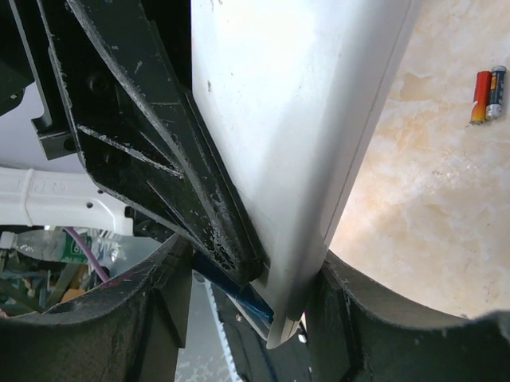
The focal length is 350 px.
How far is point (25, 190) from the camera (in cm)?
36.0
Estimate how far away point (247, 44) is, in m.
0.071
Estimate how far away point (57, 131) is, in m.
0.132
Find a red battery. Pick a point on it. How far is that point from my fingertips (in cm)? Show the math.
Where the fingertips would meet: pixel (245, 241), depth ≈ 14.9 cm
Red battery: pixel (484, 77), depth ≈ 27.5 cm
Ahead = object depth - fingertip depth = 27.5 - 14.9 = 12.6 cm
Right of the fingertips ≈ 18.9 cm
Down from the fingertips ≈ -11.4 cm
Total distance = sqrt(ahead^2 + right^2 + down^2) = sqrt(12.6^2 + 18.9^2 + (-11.4)^2) = 25.4 cm
